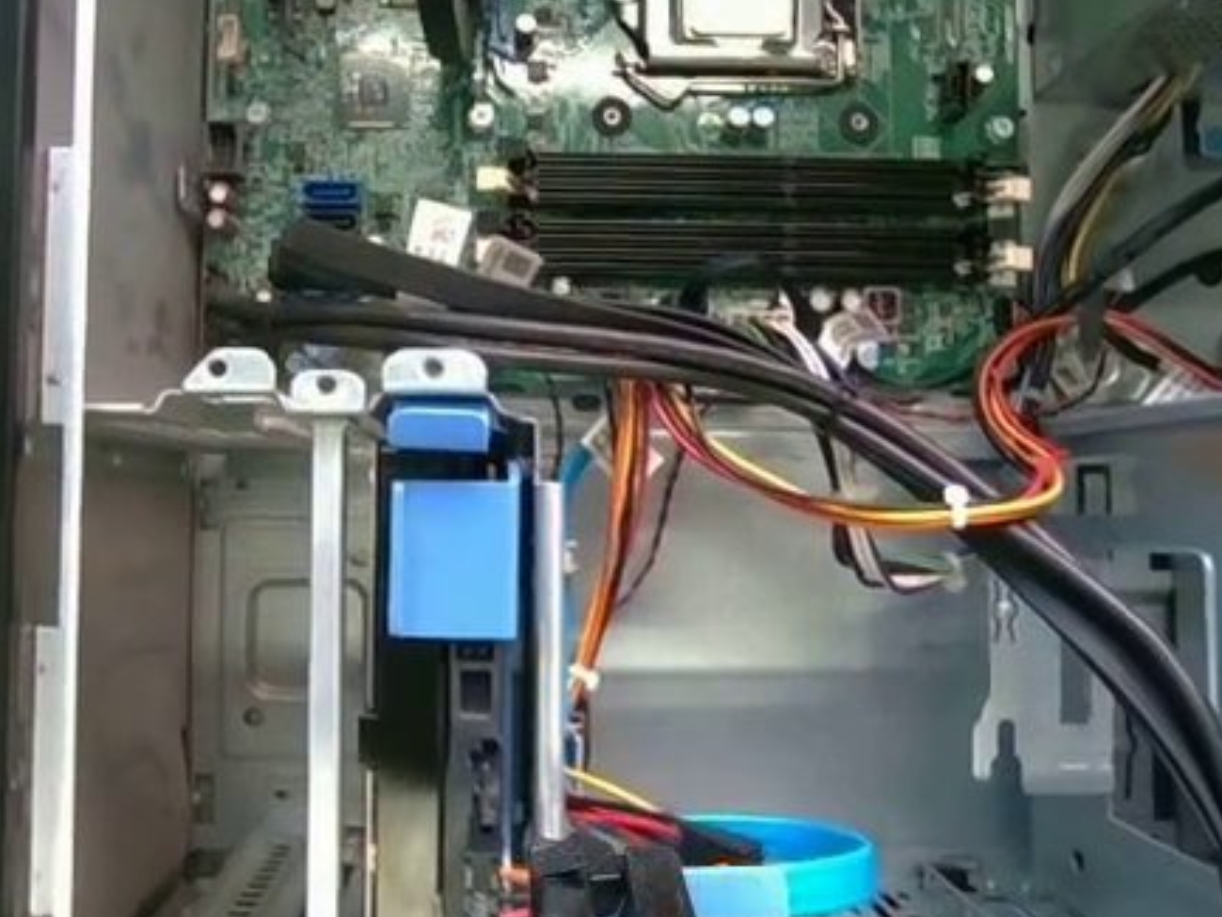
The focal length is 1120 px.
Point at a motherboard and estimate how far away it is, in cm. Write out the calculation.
Pixel: (656, 29)
Edge pixels: (210, 71), (1017, 71)
Span in pixels = 1017 - 210 = 807 px
Actual span ≈ 24.5 cm
Depth = focal length · actual span / span in pixels = 1120 · 24.5 / 807 = 34.0 cm
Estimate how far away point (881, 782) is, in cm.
34.2
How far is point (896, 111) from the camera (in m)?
0.337
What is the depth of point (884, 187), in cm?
32.9
